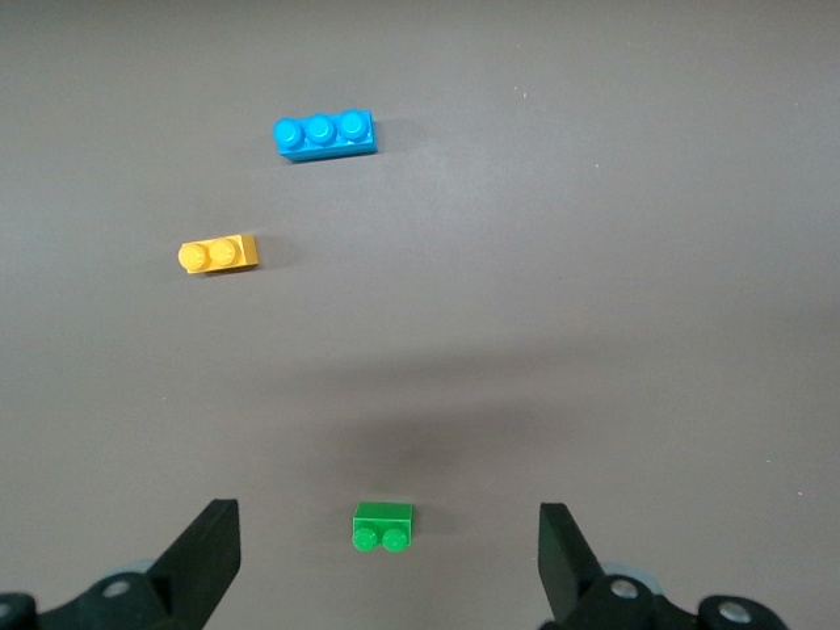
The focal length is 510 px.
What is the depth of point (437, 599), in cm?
59.4
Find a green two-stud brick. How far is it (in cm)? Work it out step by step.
Position in the image: (381, 524)
Edge pixels: (353, 526), (411, 528)
Apparent size = √((411 − 353)² + (528 − 526)²) = 58 px
Real size ≈ 6.1 cm
Distance = focal length × real size / apparent size = 510 × 6.1 / 58 = 53.6 cm
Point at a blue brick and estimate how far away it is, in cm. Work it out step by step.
Position in the image: (319, 137)
Edge pixels: (277, 141), (374, 130)
Apparent size = √((374 − 277)² + (141 − 130)²) = 98 px
Real size ≈ 9.3 cm
Distance = focal length × real size / apparent size = 510 × 9.3 / 98 = 48.4 cm
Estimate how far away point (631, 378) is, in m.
0.553
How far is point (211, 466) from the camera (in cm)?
57.9
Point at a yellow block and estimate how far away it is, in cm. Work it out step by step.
Position in the image: (229, 252)
Edge pixels: (179, 260), (255, 248)
Apparent size = √((255 − 179)² + (260 − 248)²) = 77 px
Real size ≈ 7.4 cm
Distance = focal length × real size / apparent size = 510 × 7.4 / 77 = 49.0 cm
